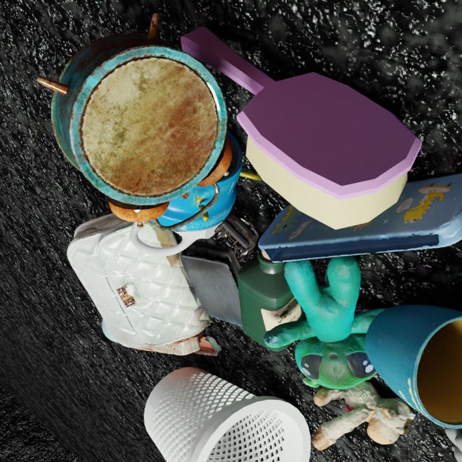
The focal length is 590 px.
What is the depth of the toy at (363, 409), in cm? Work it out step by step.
Edges: (320, 424), (415, 416)
Real size ≈ 10.3 cm
Apparent size = √((415 − 320)² + (424 − 416)²) = 95 px
Depth = focal length × real size ÷ apparent size = 590 × 10.3 ÷ 95 = 64.0 cm
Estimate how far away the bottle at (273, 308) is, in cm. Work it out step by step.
Edges: (251, 263), (283, 349)
Real size ≈ 9.6 cm
Apparent size = √((283 − 251)² + (349 − 263)²) = 92 px
Depth = focal length × real size ÷ apparent size = 590 × 9.6 ÷ 92 = 61.6 cm
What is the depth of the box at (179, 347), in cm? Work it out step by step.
Edges: (137, 348), (220, 348)
Real size ≈ 13.0 cm
Apparent size = 220 − 137 = 83 px
Depth = focal length × real size ÷ apparent size = 590 × 13.0 ÷ 83 = 92.4 cm
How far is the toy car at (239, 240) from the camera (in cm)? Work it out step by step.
Edges: (222, 222), (253, 250)
Real size ≈ 4.4 cm
Apparent size = √((253 − 222)² + (250 − 222)²) = 42 px
Depth = focal length × real size ÷ apparent size = 590 × 4.4 ÷ 42 = 61.8 cm
